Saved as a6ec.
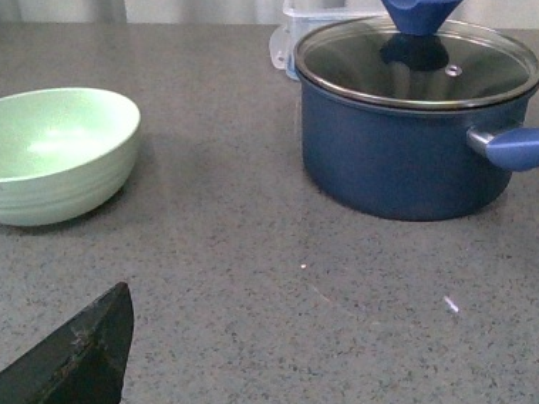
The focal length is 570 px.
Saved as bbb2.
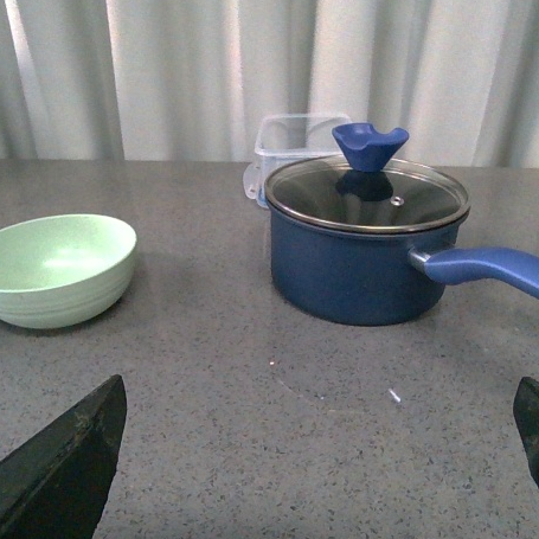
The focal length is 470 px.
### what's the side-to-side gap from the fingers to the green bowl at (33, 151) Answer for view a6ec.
0.222 m left

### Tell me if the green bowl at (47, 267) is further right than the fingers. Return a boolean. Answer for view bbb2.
false

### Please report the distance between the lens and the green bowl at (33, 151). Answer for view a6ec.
0.436 m

